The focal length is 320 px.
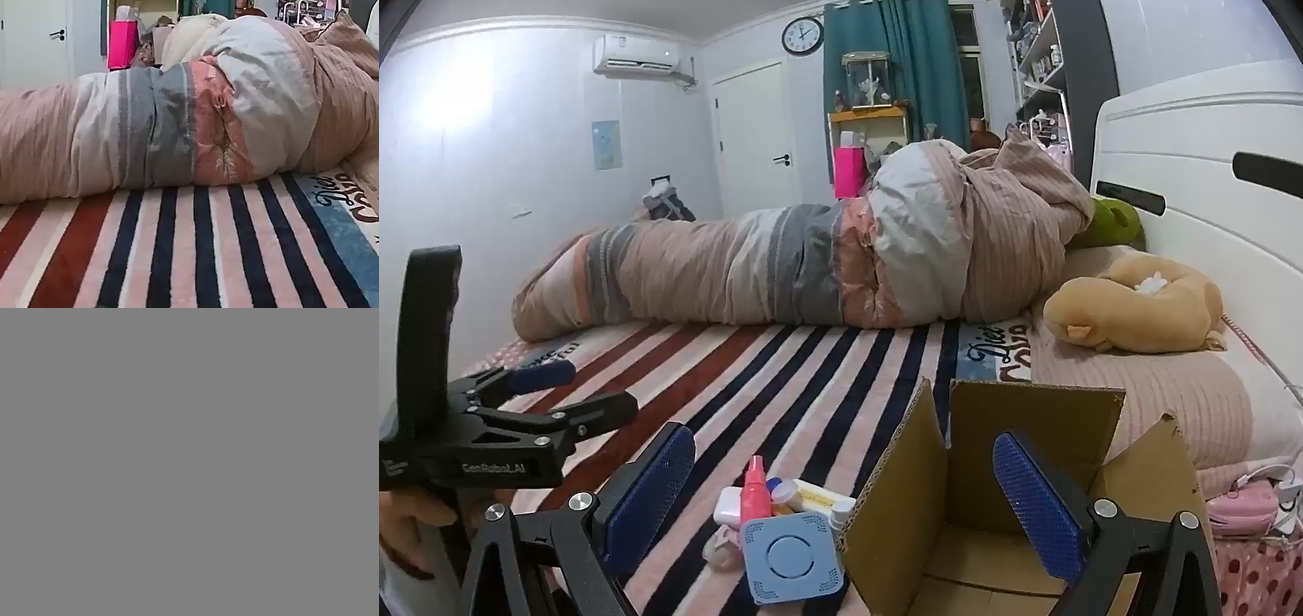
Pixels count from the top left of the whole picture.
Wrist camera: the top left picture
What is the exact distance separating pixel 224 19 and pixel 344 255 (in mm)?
2066

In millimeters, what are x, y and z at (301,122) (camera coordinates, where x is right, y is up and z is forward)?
(217, 67, 595)

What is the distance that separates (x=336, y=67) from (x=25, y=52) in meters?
3.209

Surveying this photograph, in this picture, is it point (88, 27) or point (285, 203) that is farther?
point (88, 27)

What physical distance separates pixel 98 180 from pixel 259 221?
0.329m

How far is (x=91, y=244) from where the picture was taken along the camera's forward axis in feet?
1.668

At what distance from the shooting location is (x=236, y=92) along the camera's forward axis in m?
0.607

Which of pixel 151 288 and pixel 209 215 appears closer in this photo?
pixel 151 288

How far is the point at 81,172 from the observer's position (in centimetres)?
60.3

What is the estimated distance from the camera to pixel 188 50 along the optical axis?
191.9 centimetres

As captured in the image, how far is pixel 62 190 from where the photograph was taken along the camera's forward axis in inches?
24.36

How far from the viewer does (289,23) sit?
218.6cm

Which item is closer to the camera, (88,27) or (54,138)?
(54,138)

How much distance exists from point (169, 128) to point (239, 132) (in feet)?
0.447

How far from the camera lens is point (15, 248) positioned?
0.494 meters

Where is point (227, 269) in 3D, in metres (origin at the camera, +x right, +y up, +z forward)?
(0.053, -0.168, 0.434)

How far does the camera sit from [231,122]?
2.070 ft

